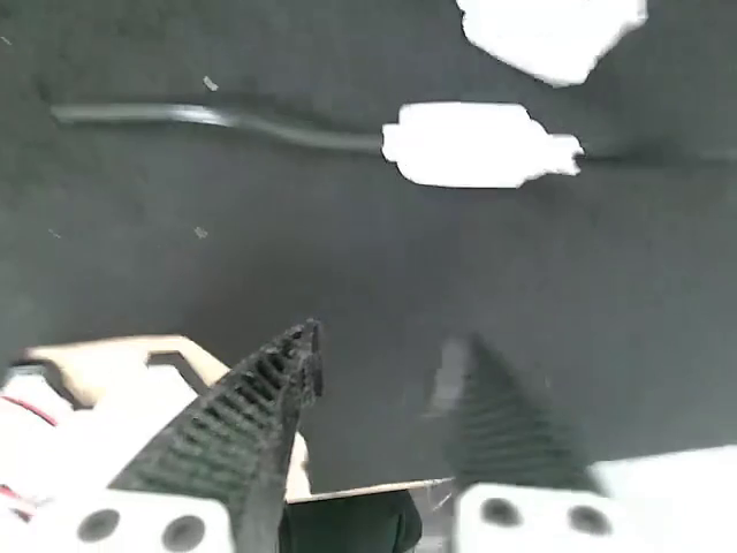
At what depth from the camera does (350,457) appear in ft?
0.866

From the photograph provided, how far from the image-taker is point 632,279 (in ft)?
0.853

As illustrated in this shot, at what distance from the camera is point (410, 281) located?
241 mm

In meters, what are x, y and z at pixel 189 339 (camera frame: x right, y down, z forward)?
(-0.076, 0.031, 0.232)

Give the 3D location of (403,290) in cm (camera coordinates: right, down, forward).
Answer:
(1.9, 1.0, 24.2)

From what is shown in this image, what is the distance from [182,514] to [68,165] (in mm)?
173

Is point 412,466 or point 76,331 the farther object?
point 412,466

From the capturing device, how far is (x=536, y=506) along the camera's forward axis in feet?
0.244

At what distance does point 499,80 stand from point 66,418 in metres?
0.238

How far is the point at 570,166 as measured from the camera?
0.776 feet

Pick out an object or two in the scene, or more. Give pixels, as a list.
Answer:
- thin cable (209, 119)

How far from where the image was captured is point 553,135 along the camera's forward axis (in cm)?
23.2

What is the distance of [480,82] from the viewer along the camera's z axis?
0.722 ft

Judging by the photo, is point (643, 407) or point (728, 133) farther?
point (643, 407)

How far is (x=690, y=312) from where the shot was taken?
272 mm

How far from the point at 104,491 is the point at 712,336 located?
0.989ft

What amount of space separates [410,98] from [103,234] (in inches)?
5.38
